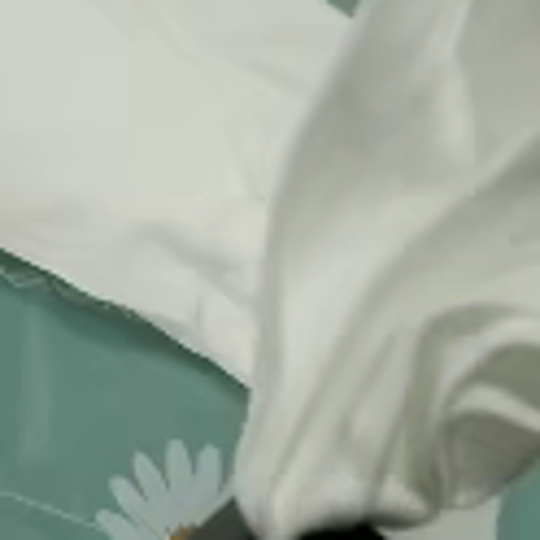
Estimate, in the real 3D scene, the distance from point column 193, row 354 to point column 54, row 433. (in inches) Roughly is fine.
Around 4 inches.
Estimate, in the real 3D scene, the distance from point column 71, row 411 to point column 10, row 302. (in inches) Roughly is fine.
Around 3 inches.
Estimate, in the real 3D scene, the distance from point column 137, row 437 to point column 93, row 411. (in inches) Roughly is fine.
Around 1 inch.
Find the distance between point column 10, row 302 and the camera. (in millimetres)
525 millimetres from the camera.
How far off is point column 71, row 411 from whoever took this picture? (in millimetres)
It's about 515 millimetres away.
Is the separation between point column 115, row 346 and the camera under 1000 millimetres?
Yep
